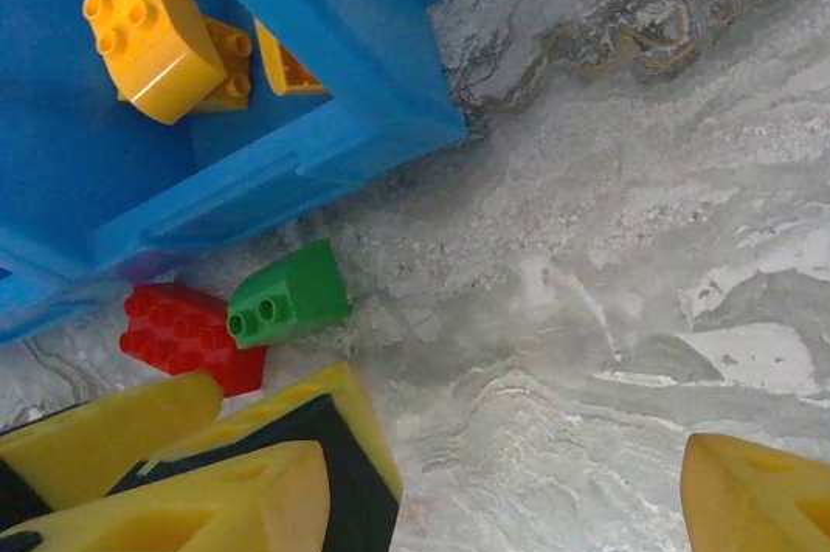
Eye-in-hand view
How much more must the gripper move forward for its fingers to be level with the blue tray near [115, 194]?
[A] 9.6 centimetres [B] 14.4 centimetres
B
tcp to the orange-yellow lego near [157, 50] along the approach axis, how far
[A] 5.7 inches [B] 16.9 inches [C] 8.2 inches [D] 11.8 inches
A
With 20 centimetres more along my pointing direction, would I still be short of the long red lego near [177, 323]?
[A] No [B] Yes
A
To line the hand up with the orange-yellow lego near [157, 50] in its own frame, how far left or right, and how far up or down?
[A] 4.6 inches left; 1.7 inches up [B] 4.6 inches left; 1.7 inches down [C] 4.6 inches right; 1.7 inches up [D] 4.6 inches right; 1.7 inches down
A
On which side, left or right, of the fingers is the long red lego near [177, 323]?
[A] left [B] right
A
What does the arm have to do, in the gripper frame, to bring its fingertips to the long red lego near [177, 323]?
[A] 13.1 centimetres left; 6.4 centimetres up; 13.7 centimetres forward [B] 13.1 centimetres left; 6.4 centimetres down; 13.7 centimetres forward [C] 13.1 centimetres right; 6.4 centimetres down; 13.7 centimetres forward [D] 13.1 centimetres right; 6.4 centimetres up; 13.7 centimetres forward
B
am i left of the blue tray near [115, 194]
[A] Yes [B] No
B
